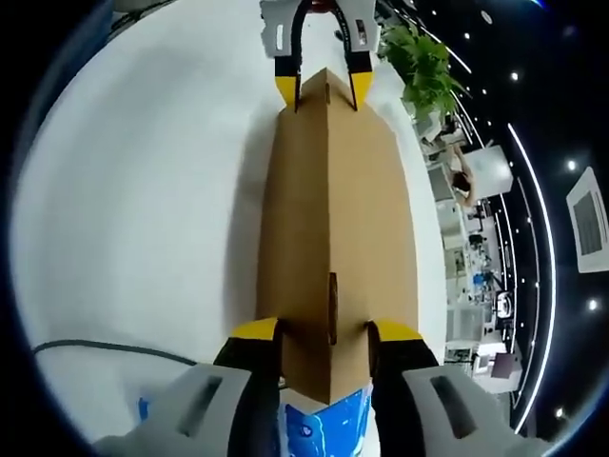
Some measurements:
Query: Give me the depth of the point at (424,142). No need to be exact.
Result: ~2155 mm
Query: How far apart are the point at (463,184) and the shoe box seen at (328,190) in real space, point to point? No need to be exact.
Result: ~2191 mm
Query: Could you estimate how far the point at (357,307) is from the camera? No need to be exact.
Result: ~114 mm
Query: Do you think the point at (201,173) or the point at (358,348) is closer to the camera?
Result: the point at (358,348)
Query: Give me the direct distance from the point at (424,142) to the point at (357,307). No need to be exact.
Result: ~2736 mm
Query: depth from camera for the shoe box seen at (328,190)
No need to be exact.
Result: ~121 mm
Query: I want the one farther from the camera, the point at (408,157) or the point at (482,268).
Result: the point at (482,268)
